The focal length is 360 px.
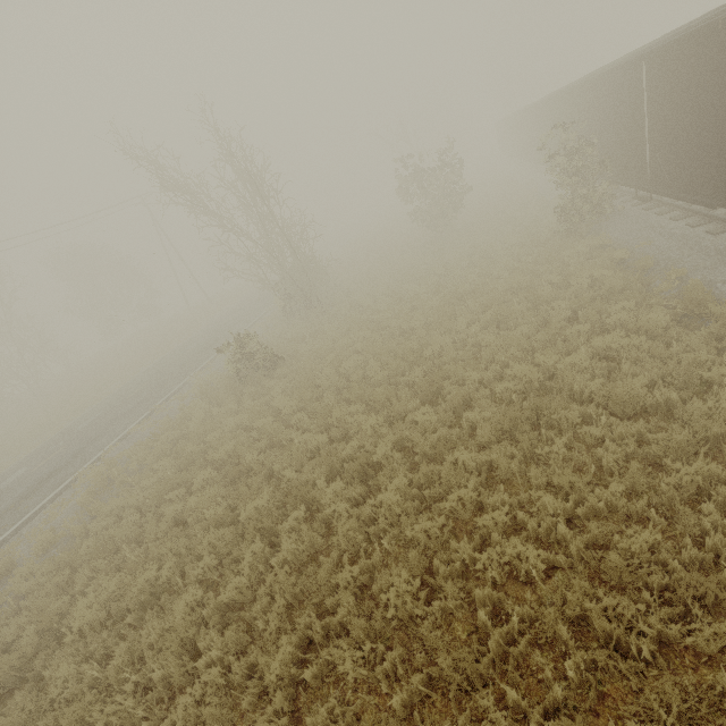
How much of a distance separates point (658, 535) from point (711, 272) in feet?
24.9

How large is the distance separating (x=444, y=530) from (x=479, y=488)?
1059mm

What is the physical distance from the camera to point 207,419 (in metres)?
13.4

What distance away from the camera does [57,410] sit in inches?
898

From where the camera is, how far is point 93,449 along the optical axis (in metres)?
14.8

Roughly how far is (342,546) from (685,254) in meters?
11.5

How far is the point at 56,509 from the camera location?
11.8m

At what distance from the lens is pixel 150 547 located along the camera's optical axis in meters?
7.88

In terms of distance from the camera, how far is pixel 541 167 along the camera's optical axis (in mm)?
30781

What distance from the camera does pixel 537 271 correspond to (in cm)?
1298

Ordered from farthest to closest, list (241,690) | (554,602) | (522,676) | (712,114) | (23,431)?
(23,431) → (712,114) → (241,690) → (554,602) → (522,676)

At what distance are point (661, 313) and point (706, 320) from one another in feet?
2.59

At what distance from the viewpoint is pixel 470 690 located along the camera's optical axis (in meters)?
4.23

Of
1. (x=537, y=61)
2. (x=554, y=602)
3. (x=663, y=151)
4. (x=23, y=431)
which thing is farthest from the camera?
(x=537, y=61)

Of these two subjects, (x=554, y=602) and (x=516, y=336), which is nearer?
(x=554, y=602)

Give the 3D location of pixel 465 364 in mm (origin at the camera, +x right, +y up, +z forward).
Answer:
(2819, -47, 9969)

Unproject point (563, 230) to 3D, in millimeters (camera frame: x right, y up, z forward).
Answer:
(8041, 5307, 14578)

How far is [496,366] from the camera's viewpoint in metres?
9.08

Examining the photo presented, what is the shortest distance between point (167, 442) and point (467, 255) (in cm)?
1662

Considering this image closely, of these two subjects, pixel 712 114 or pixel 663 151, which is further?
pixel 663 151

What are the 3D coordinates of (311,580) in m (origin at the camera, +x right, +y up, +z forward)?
(-0.87, -3.68, 6.14)

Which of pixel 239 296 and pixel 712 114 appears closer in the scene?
pixel 712 114
